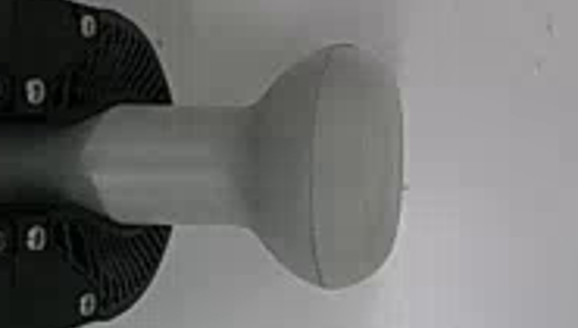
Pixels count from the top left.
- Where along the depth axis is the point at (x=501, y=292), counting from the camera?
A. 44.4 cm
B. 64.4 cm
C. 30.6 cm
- C. 30.6 cm
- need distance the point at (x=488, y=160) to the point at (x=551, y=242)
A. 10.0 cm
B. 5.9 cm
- B. 5.9 cm
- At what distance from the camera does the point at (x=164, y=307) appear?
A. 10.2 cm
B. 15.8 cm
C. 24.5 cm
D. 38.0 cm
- C. 24.5 cm
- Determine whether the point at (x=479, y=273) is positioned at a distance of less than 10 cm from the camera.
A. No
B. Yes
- A. No
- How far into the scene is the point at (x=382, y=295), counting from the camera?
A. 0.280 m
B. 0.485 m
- A. 0.280 m
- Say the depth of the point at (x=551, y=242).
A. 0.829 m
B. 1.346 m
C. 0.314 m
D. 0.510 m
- C. 0.314 m
